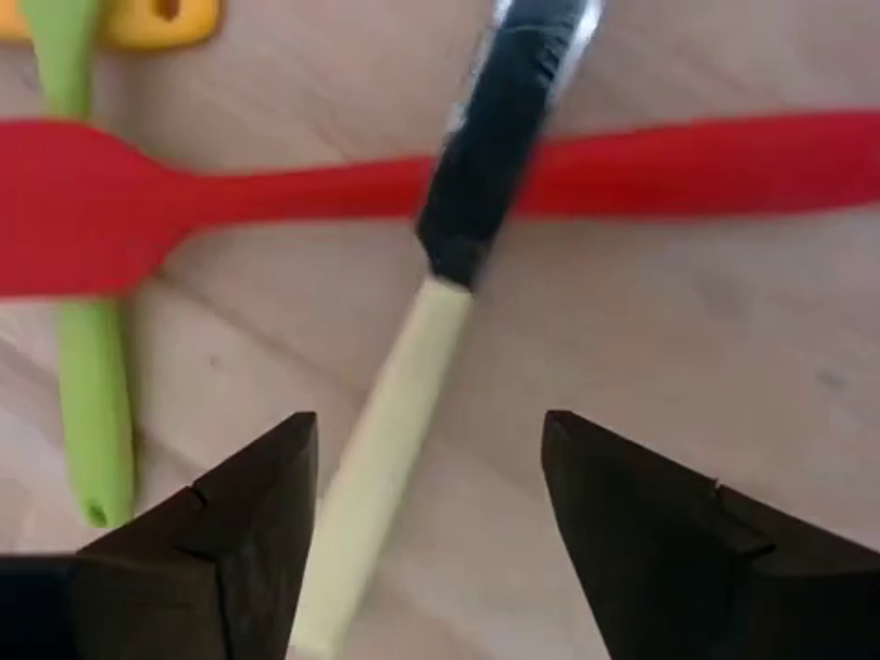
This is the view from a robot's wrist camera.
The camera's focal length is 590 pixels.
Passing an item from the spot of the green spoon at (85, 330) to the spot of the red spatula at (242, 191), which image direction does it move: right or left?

right

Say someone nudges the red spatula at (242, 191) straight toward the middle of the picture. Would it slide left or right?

right

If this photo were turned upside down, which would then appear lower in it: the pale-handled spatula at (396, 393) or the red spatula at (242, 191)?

the red spatula

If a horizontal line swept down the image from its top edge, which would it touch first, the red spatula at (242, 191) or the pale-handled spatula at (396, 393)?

the red spatula

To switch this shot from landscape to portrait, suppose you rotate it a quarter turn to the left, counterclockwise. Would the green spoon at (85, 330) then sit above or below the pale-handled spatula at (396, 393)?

below

